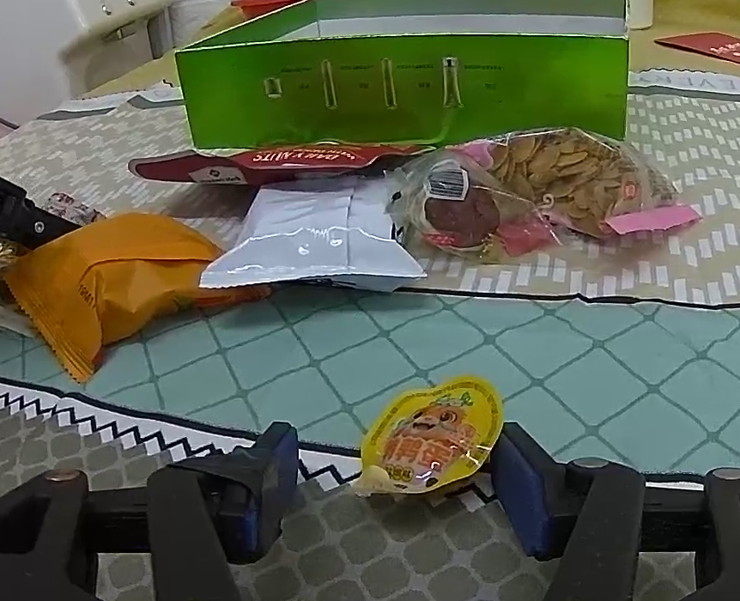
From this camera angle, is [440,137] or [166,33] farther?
[166,33]

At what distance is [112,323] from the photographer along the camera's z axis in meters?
0.228

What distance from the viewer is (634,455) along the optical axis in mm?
160

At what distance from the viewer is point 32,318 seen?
0.226m

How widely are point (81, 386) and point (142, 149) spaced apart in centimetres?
26.9

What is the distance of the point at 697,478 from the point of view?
0.149 metres

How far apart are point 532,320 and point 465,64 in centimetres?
16.5

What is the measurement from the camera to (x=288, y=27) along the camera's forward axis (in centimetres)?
50.4

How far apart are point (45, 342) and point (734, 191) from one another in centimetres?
32.4

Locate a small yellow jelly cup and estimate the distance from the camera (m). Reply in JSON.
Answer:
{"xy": [433, 437], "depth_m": 0.146}

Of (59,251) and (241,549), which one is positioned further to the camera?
(59,251)

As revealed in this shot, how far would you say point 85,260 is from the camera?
22.4cm

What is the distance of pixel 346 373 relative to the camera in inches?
8.13

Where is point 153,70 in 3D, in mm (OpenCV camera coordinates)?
(-268, -279, 721)

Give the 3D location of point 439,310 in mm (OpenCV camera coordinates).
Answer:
(25, 4, 230)

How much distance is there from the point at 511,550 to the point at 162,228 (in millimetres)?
177

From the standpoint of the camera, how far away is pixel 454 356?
20.7 centimetres

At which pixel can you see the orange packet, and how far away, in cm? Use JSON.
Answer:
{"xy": [120, 278], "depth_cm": 22.5}

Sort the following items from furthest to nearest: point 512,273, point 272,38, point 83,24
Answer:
point 83,24 > point 272,38 > point 512,273
